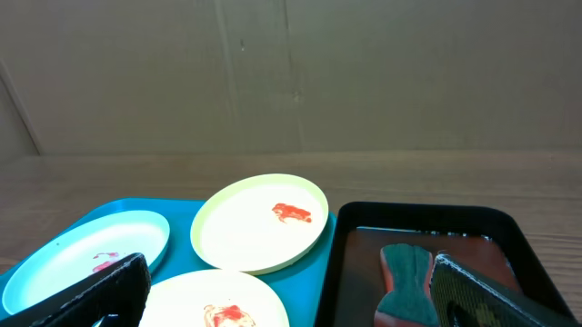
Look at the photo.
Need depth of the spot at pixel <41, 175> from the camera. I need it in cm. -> 74 centimetres
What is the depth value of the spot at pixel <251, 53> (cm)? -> 60 centimetres
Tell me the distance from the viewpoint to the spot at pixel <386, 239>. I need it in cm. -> 36 centimetres
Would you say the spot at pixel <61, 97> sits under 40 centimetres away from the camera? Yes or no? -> No
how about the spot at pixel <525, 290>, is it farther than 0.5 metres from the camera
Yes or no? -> No
